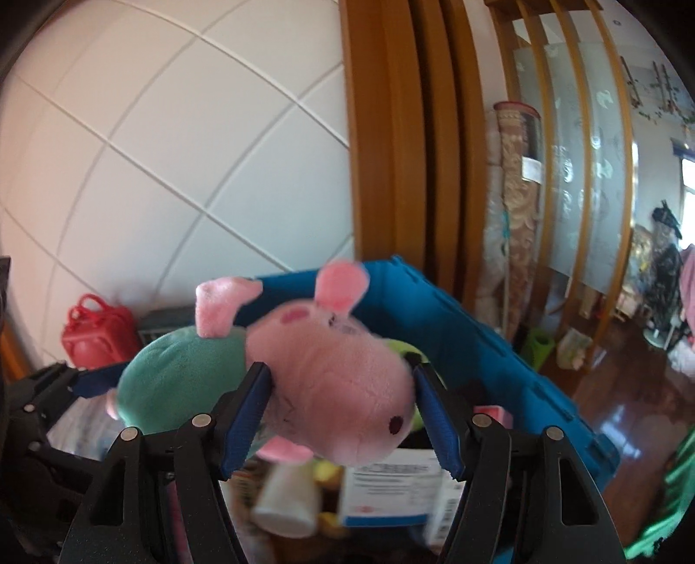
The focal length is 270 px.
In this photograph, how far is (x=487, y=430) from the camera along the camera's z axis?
66 mm

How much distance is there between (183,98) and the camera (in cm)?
47.6

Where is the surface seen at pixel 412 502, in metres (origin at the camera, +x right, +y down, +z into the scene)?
(0.054, 0.162, 0.158)

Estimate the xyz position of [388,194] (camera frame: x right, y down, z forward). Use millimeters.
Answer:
(129, -283, 717)

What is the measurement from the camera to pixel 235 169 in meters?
0.627

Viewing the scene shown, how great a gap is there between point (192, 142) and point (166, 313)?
0.485m

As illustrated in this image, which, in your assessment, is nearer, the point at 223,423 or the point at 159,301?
the point at 223,423

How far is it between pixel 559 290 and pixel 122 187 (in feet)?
5.977

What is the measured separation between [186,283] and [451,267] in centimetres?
84.8

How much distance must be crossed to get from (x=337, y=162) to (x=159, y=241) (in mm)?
562

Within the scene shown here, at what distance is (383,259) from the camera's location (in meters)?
0.797

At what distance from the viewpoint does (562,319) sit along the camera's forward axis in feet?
3.359

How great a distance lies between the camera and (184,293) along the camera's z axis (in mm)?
696

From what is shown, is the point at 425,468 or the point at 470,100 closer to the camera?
the point at 425,468

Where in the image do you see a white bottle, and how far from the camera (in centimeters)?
[282, 499], 15.0 centimeters

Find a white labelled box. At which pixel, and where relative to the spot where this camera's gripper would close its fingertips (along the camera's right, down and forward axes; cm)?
[391, 486], offset (3.6, 11.2, 3.7)

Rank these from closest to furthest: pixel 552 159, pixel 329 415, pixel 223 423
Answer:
pixel 223 423, pixel 329 415, pixel 552 159

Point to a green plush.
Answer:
(398, 347)

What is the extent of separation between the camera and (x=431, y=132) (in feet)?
2.166

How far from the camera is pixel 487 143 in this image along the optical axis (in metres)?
0.767
